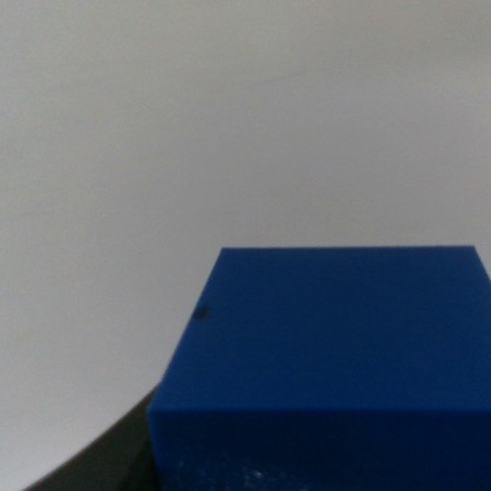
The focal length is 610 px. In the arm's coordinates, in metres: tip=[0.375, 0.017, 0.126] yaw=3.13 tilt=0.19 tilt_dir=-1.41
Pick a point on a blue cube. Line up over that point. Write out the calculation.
Blue cube: pixel (352, 356)
Where the gripper would land: (341, 415)
Gap right in the image ≈ 0.002 m
Gap up in the image ≈ 0.015 m
Image right, in the arm's axes = (cos(yaw), sin(yaw)) = (cos(3.13), sin(3.13)) = (-1.000, 0.012)
Image up, in the arm's axes = (-sin(yaw), cos(yaw)) = (-0.012, -1.000)
Move = gap right × image right + gap up × image up = 0.002 × (-1.000, 0.012) + 0.015 × (-0.012, -1.000) = (-0.002, -0.015) m
New position = tip + move = (0.375, 0.017) + (-0.002, -0.015) = (0.373, 0.002) m
Distance to move = √((-0.002)² + (-0.015)²) = 0.015 m
Lined up already (within 0.02 m)? 0.015 < 0.02, so yes
